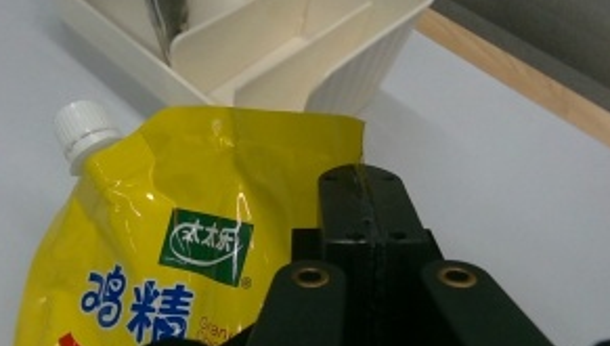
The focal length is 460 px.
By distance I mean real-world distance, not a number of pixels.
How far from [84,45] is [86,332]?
8.76 inches

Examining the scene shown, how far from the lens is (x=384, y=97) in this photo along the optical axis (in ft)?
1.110

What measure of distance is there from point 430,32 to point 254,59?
0.189 metres

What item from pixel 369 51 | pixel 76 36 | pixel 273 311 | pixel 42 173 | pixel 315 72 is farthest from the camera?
pixel 76 36

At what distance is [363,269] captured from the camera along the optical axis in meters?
0.081

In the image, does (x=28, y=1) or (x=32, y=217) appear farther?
(x=28, y=1)

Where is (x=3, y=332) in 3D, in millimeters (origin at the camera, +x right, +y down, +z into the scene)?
(-138, 73, 209)

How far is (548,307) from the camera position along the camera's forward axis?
0.263 meters

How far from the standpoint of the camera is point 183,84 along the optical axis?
0.809 feet

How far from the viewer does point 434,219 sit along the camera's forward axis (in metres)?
0.285

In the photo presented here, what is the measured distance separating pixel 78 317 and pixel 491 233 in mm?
234

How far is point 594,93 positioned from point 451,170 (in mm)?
1338

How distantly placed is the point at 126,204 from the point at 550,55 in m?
1.575

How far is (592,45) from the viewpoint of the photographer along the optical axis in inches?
59.41

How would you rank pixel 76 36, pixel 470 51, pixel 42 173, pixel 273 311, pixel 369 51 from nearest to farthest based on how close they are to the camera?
pixel 273 311 < pixel 369 51 < pixel 42 173 < pixel 76 36 < pixel 470 51

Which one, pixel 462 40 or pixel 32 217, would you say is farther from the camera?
pixel 462 40

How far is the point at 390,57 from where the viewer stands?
27.5 cm

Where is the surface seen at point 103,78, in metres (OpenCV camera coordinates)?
(-0.133, -0.063, 0.304)

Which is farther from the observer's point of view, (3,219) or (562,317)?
(562,317)

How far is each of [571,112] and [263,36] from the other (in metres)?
0.279

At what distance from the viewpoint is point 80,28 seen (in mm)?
301

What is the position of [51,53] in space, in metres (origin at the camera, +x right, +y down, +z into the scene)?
(-0.171, -0.081, 0.309)

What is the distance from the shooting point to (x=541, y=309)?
0.857 feet
